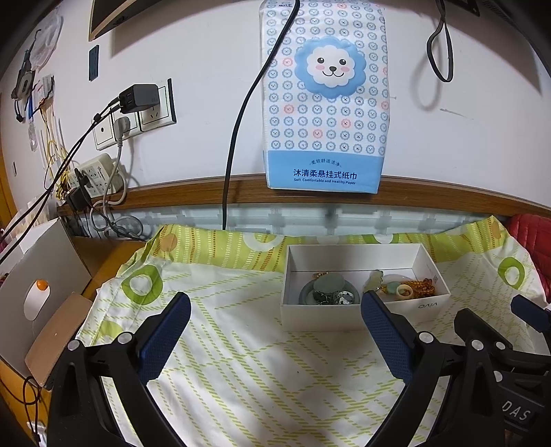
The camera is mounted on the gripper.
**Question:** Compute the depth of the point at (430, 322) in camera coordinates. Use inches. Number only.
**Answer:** 7.2

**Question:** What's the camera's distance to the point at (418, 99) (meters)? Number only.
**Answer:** 0.224

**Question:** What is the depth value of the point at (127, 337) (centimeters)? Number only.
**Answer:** 6.0

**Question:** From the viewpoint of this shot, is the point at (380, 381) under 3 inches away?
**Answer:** No

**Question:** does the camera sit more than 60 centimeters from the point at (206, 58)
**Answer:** No

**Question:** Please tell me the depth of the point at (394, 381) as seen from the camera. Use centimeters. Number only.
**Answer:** 14.0

